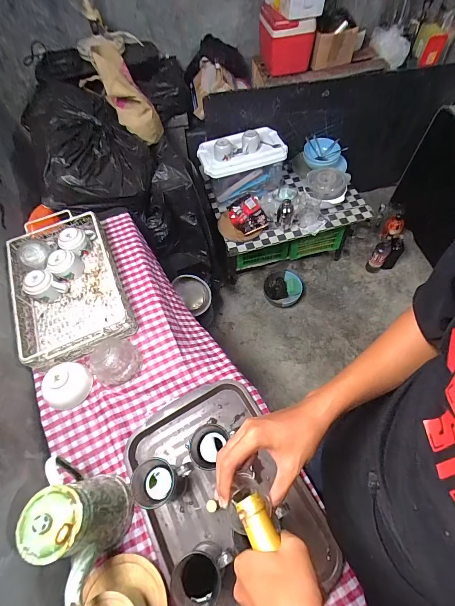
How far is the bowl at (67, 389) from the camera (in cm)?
70.6
